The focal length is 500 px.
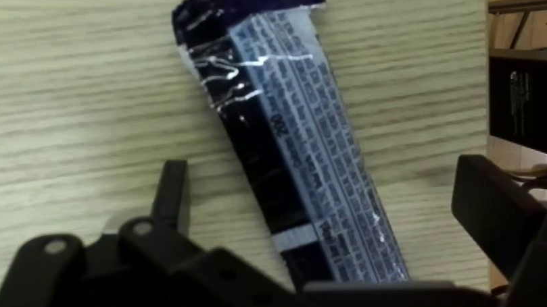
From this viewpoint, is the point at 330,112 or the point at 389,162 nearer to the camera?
the point at 330,112

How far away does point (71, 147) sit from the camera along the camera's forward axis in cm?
15.3

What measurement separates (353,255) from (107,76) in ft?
0.32

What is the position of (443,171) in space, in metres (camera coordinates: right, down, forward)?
(0.059, 0.006, 0.181)

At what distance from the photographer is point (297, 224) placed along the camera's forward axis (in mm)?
156

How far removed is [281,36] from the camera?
142 millimetres

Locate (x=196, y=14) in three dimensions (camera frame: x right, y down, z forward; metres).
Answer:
(-0.022, -0.040, 0.138)

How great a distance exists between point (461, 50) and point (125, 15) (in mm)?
112

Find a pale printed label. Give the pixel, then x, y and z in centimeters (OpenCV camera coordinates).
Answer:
(305, 141), at (0.9, -0.4, 14.9)

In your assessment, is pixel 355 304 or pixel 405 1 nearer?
pixel 355 304

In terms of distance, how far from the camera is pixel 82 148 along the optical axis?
153mm

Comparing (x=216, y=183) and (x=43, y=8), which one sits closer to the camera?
(x=43, y=8)

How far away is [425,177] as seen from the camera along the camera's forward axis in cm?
18.0

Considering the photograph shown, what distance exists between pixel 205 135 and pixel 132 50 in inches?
1.41

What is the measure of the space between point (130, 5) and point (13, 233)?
0.08 m

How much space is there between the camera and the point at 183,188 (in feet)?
0.46

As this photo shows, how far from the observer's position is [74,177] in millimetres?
155

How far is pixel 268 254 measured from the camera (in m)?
0.17
